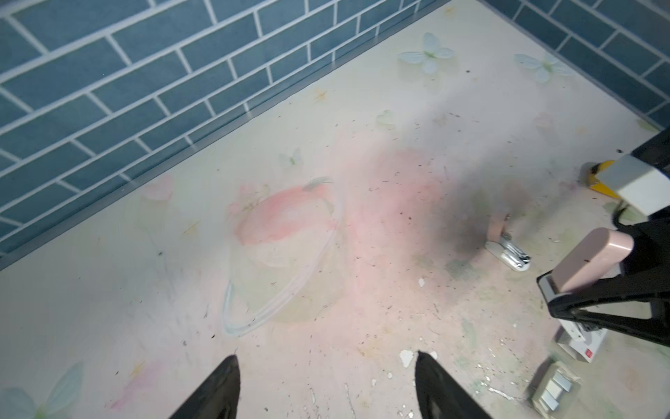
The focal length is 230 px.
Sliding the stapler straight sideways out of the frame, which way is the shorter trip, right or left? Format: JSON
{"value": "right"}
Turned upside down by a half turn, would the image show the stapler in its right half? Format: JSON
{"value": "no"}
